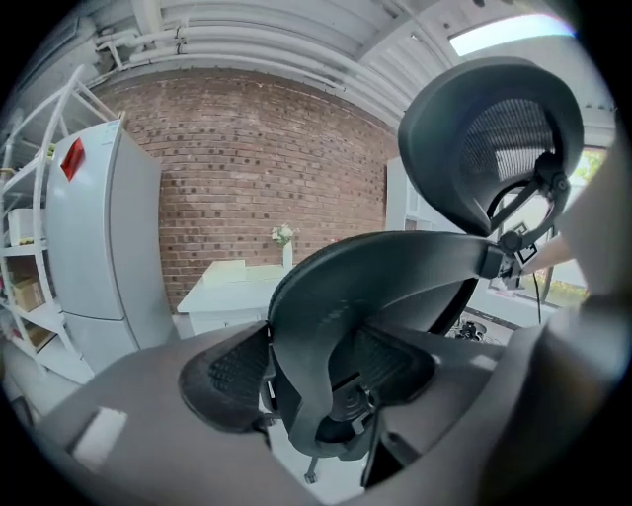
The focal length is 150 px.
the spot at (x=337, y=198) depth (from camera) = 1386 millimetres
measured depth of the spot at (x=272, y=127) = 1021 millimetres
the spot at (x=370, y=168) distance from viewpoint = 1516 millimetres
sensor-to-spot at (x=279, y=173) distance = 1124 millimetres
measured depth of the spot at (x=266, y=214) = 1135 millimetres
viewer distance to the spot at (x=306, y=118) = 1122 millimetres
